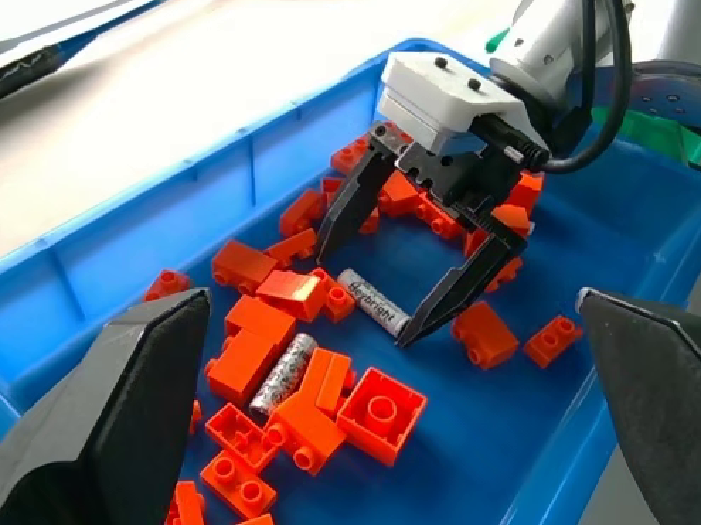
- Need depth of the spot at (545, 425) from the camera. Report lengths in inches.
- Approximately 10.0 inches.
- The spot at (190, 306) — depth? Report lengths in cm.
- Estimated at 8.7 centimeters.
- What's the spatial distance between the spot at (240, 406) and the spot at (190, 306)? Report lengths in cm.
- About 16.3 centimeters.
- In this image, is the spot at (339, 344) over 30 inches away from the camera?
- No.
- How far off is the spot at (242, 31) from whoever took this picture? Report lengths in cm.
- Roughly 47.0 centimeters.
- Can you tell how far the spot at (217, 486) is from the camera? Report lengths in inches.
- I'd estimate 8.2 inches.
